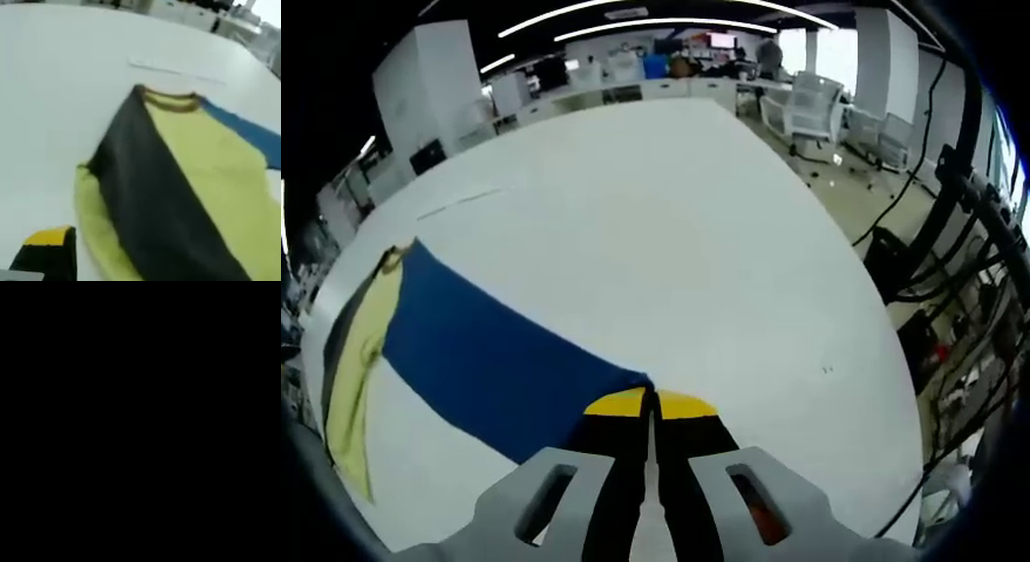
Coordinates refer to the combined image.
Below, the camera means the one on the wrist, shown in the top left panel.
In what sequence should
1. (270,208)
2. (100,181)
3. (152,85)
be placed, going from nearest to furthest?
(100,181) → (270,208) → (152,85)

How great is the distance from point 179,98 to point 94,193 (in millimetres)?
280

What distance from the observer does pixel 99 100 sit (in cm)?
37.3

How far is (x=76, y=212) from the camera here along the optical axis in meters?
0.223

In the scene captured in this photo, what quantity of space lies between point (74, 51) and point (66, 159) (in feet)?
1.121

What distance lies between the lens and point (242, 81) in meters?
0.630

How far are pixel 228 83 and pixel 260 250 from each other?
496 millimetres

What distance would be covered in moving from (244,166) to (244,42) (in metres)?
2.157

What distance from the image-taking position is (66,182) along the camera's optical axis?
24.8 cm

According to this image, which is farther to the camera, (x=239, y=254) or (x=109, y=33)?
(x=109, y=33)

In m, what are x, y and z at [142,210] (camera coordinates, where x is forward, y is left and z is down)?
(0.225, 0.000, 0.077)

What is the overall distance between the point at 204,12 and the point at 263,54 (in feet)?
2.817

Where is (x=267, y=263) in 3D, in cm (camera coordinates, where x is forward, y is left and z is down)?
(20.4, -15.7, 16.5)

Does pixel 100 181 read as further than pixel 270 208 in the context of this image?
No

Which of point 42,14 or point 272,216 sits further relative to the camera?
point 42,14

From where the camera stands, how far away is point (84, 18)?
2.337ft

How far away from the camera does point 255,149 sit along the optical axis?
0.371m

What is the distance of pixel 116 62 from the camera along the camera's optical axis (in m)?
0.496

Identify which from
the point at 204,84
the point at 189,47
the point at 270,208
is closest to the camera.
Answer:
the point at 270,208

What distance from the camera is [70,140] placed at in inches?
11.58

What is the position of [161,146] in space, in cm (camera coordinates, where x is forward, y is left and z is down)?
(31.4, -3.1, 0.9)

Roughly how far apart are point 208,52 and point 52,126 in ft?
2.219

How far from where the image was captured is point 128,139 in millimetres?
302
